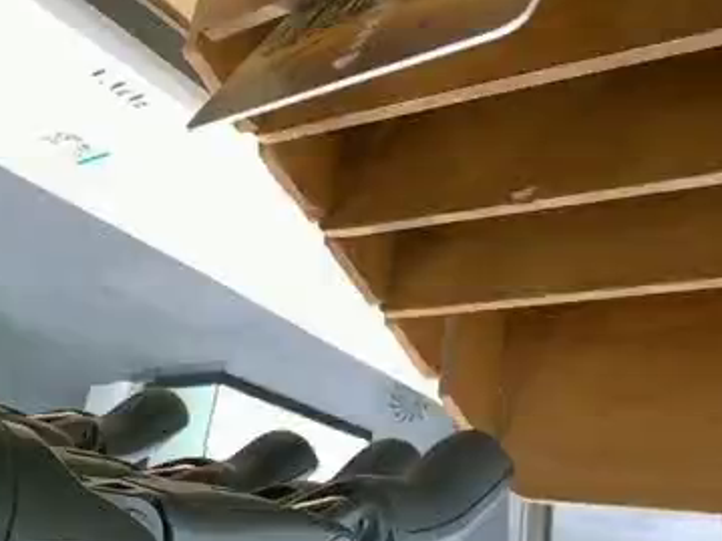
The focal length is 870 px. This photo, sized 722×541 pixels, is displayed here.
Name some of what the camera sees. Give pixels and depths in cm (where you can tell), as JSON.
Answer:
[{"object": "card", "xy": [383, 11], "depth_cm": 13.0}, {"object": "organizer", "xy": [688, 161]}]

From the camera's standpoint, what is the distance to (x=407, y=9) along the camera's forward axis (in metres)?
0.125

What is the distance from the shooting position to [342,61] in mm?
120

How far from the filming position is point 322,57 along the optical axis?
12.7 cm

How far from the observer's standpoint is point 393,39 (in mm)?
118

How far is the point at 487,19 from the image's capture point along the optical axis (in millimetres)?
105
